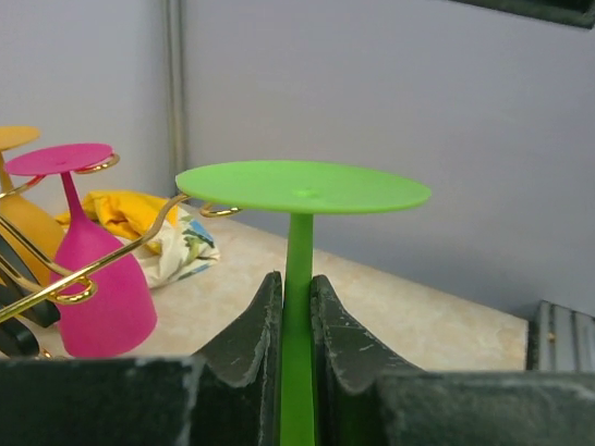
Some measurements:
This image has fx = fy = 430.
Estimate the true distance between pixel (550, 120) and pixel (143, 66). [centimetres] 67.3 cm
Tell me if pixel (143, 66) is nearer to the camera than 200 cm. yep
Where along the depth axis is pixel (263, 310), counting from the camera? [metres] 0.108 m
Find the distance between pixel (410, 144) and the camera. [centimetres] 67.5 cm
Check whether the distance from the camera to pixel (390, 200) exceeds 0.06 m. yep
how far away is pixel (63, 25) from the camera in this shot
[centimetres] 62.8 cm
